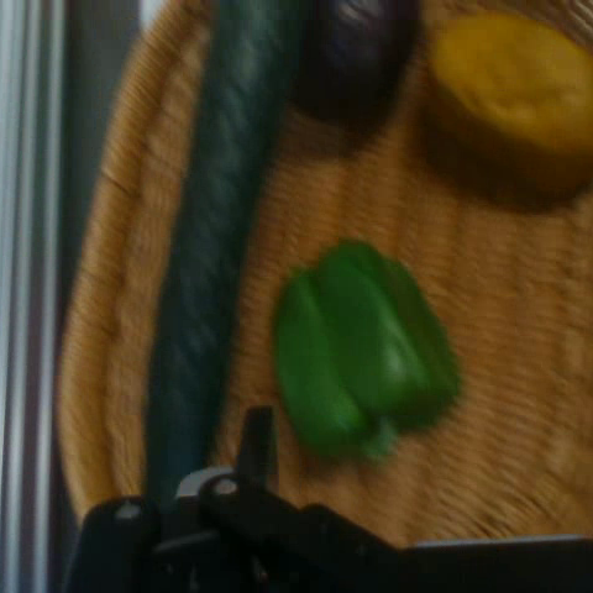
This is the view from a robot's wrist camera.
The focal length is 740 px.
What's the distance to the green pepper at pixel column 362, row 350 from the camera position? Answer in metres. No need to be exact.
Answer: approximately 0.30 m
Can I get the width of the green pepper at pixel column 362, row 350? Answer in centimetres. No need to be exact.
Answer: approximately 8 cm
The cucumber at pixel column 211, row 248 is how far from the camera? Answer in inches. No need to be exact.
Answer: approximately 11 in
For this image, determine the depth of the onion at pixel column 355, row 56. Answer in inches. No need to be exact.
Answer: approximately 13 in
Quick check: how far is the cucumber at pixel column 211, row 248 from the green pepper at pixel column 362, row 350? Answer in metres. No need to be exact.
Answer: approximately 0.07 m
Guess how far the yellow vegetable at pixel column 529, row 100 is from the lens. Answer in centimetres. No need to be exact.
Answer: approximately 30 cm
